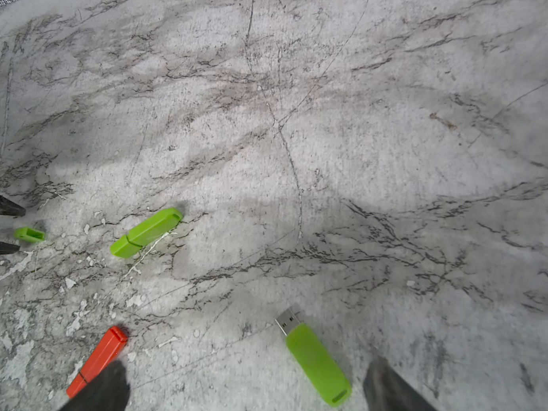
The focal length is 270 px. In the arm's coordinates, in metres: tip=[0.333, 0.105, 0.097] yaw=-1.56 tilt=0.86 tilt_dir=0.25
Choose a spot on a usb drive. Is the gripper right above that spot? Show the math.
Usb drive: at (308, 350)
Spot straight below the gripper: (285, 358)
Error right in the picture ≈ 0.015 m
Error up in the picture ≈ 0.006 m
Picture right, in the arm's axes = (cos(yaw), sin(yaw)) = (cos(-1.56), sin(-1.56)) = (0.011, -1.000)
Picture up, in the arm's axes = (-sin(yaw), cos(yaw)) = (1.000, 0.011)
Move = error right * picture right + error up * picture up = 0.015 * (0.011, -1.000) + 0.006 * (1.000, 0.011) = (0.006, -0.015) m
New position = tip + move = (0.333, 0.105) + (0.006, -0.015) = (0.339, 0.090) m
Length of the move = sqrt(0.006^2 + (-0.015)^2) = 0.016 m
Lined up (within 0.02 m)? 0.016 < 0.02, so yes
